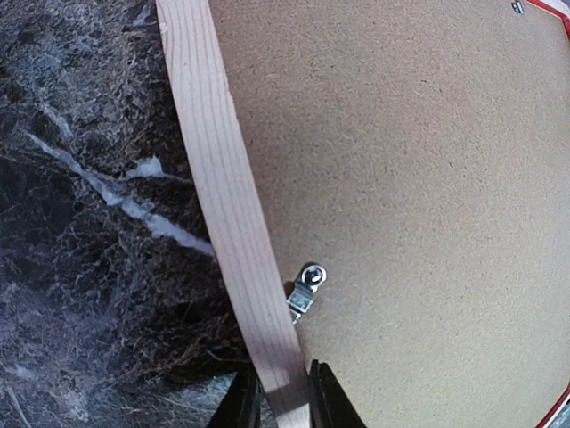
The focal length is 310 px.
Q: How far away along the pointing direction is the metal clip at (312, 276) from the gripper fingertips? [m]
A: Approximately 0.025m.
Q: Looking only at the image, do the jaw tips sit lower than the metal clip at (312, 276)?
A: Yes.
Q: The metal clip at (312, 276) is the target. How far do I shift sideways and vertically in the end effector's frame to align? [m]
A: 0.010m to the right, 0.025m up.
